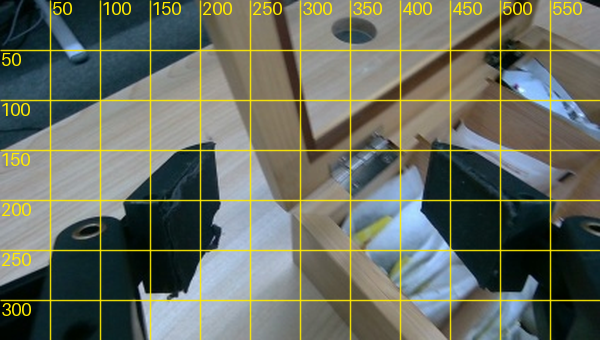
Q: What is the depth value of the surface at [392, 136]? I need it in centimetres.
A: 16.4
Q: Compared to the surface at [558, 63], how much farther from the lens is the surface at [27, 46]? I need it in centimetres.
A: 113.7
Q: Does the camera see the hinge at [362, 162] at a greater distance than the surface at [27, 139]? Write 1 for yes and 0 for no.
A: 0
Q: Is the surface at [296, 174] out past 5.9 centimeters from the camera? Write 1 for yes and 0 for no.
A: 1
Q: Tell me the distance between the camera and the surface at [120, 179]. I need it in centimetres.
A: 23.4
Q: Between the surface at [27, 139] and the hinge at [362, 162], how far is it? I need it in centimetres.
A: 27.8
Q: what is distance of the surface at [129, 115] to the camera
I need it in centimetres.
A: 27.0
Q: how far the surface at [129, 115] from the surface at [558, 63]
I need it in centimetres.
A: 33.6
